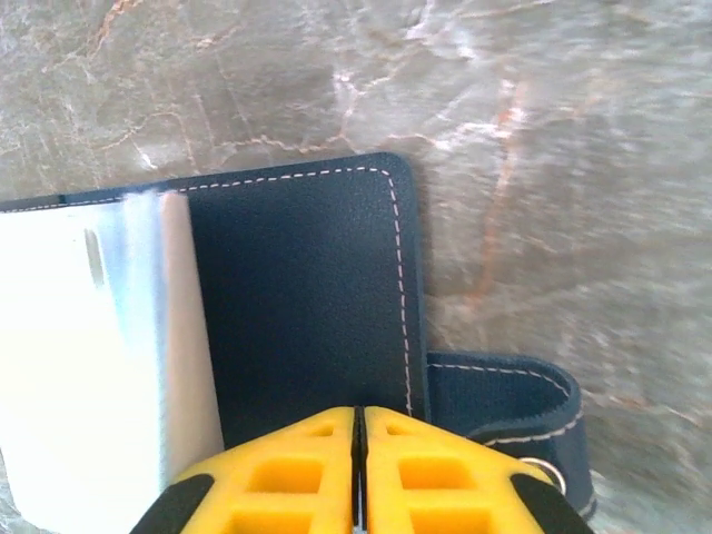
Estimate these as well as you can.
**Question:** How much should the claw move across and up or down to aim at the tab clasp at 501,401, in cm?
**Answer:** Right 2.8 cm / up 1.0 cm.

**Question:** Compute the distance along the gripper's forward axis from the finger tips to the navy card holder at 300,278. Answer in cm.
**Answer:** 1.7 cm.

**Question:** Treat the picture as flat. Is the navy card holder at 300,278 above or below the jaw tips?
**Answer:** Above.

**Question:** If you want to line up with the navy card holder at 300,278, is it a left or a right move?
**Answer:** Left.

